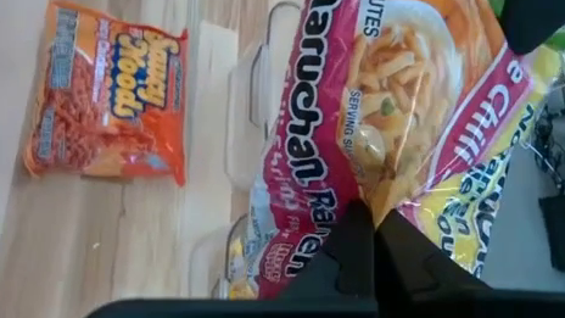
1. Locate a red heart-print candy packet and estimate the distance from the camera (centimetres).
not in the image
